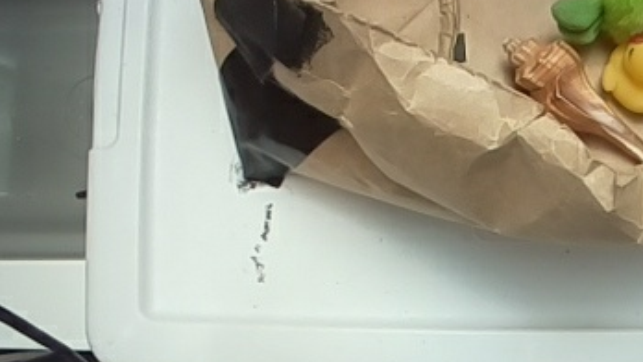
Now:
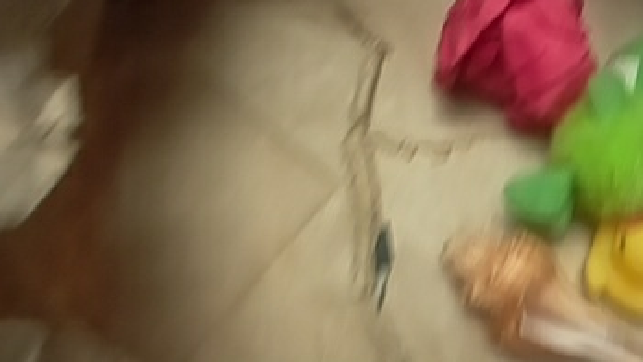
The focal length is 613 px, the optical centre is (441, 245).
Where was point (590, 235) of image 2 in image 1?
[608, 53]
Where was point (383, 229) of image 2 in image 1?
[460, 36]
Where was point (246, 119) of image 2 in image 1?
out of view
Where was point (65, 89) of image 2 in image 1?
out of view
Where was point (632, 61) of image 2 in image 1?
out of view
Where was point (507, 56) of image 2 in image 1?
out of view
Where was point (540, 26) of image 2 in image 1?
out of view
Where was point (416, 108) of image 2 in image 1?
out of view
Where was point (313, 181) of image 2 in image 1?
out of view
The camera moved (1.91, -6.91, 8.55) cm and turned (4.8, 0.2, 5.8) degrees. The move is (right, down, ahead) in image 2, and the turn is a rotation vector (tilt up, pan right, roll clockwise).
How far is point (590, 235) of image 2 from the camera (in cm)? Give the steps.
Match in image 1: (608, 53)
Lens distortion: small
Corrected for the turn = (608, 53) rotated by (-4.8, -0.2, -5.8) degrees = (585, 93)
Shift in y = 93 - 235 = -142 px
Pixels from centre = 93 - 245 = -152 px
Depth = (focal length * move down - pixels from centre * move ahead) / shift = (613 * (-6.91) - (-152) * 8.55) / (-142) = (-4235.83 - (-1299.6)) / (-142) = -2936.23 / (-142) = 20.7 cm
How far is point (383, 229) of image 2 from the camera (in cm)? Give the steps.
Match in image 1: (460, 36)
Lens distortion: small
Corrected for the turn = (460, 36) rotated by (-4.8, -0.2, -5.8) degrees = (439, 91)
Shift in y = 91 - 229 = -138 px
Pixels from centre = 91 - 245 = -154 px
Depth = (focal length * move down - pixels from centre * move ahead) / shift = (613 * (-6.91) - (-154) * 8.55) / (-138) = (-4235.83 - (-1316.7)) / (-138) = -2919.13 / (-138) = 21.2 cm
